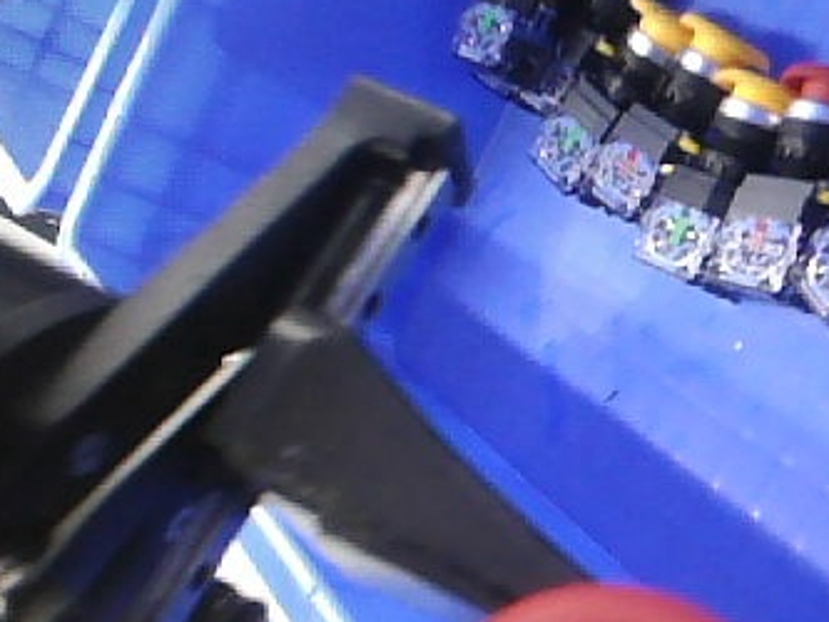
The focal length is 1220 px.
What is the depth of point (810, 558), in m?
0.390
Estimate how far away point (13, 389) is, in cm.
13.8
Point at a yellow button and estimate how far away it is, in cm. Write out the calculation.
Pixel: (715, 41)
Edge pixels: (682, 22), (760, 71)
Size in the image = sqrt((760 - 682)^2 + (71 - 22)^2) = 92 px
Real size ≈ 3.5 cm
Depth = focal length * real size / size in the image = 1220 * 3.5 / 92 = 46.4 cm
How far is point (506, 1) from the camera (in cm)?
49.0
